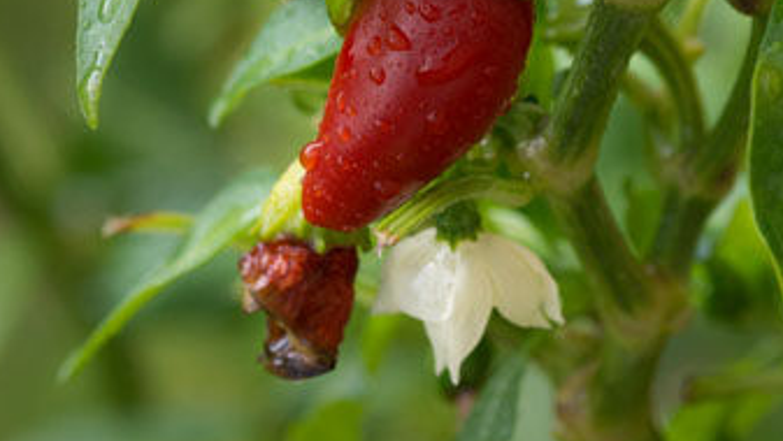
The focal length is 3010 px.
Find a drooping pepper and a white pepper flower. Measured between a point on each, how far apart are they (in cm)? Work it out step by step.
Drooping pepper: at (426, 56), depth ≈ 23.8 cm
White pepper flower: at (465, 291), depth ≈ 25.6 cm
Gap in the image plane ≈ 2.1 cm
Depth gap = 25.6 - 23.8 = 1.8 cm
Straight-line distance = √(gap in the image plane² + depth gap²) = √(2.1² + 1.8²) = 2.8 cm
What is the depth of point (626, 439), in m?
0.278
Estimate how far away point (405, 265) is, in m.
0.260
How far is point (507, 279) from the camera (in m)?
0.257
